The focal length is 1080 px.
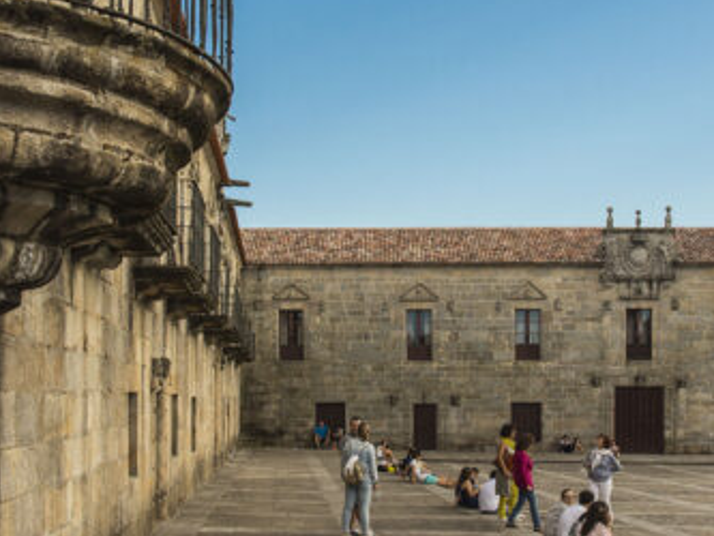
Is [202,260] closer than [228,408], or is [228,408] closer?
[202,260]

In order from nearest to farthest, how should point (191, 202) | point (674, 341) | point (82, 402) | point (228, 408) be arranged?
point (82, 402), point (191, 202), point (228, 408), point (674, 341)

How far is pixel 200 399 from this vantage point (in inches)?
842

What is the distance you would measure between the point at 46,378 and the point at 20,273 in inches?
99.8

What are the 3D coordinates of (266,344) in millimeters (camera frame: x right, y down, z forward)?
(-2998, 2527, 36496)

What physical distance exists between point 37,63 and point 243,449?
31.8 metres

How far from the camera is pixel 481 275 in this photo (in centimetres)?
3607

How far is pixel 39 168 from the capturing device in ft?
16.5

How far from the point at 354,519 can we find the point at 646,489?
982 centimetres

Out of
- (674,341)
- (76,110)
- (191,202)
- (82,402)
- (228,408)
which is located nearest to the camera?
(76,110)

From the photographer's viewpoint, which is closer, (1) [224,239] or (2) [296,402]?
(1) [224,239]

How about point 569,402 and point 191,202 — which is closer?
point 191,202

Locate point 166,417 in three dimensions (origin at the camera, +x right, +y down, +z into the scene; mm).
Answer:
(-2692, 2097, 15522)

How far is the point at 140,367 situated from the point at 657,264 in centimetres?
2588

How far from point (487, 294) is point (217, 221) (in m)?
14.6

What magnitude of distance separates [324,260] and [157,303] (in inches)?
858

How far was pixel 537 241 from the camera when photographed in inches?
1467

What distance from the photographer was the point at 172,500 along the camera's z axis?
52.9 ft

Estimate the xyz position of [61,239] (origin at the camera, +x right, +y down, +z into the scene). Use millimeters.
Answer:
(-1571, -158, 5801)

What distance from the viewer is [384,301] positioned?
36194 millimetres

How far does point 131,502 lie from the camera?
12295mm

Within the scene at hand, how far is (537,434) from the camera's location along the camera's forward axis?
36.0 meters

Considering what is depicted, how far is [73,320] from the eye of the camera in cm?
896
